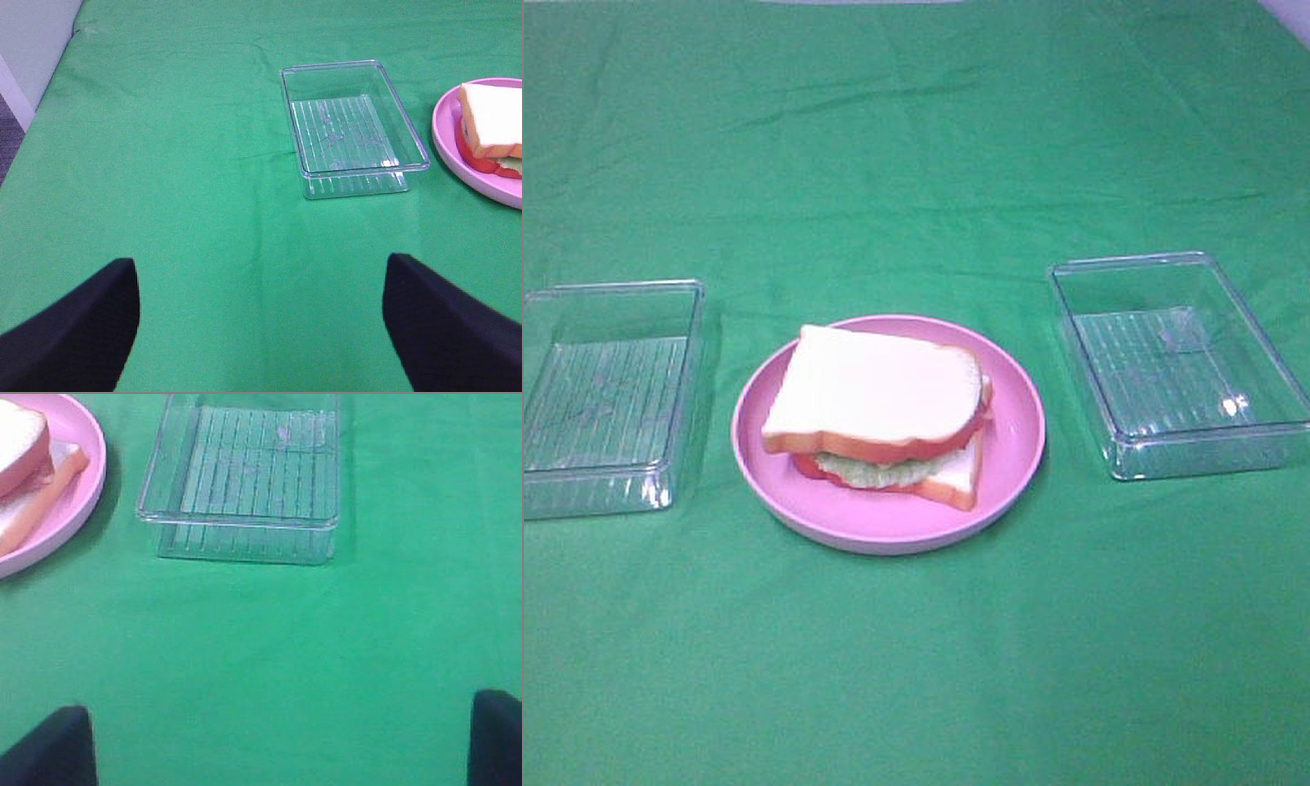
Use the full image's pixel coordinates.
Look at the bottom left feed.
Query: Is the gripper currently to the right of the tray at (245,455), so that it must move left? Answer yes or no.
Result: yes
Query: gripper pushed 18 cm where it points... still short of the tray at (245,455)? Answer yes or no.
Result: yes
